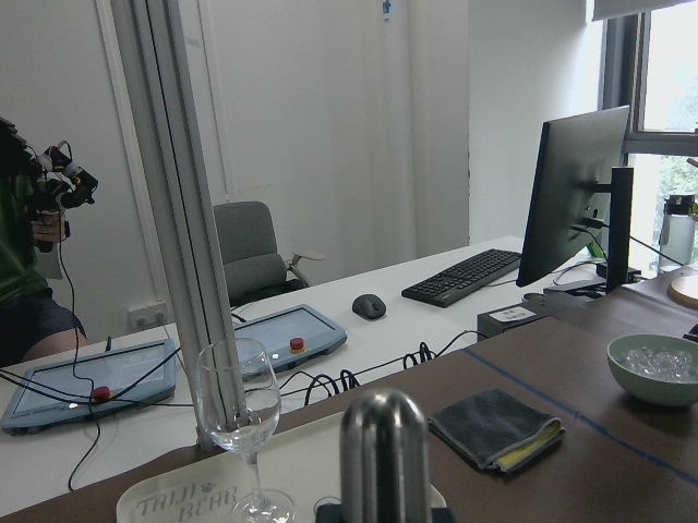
Is the camera closer to point <175, 367> than to point <414, 222>? (yes/no)
yes
Checking: how far is point <537, 231> from point <414, 222> in metres? Digits only.
1.829
From the camera, how far is point <537, 231> in metres? Digits only.
0.948
Which lies at the greater depth: point <265, 274> or point <67, 432>?
point <265, 274>
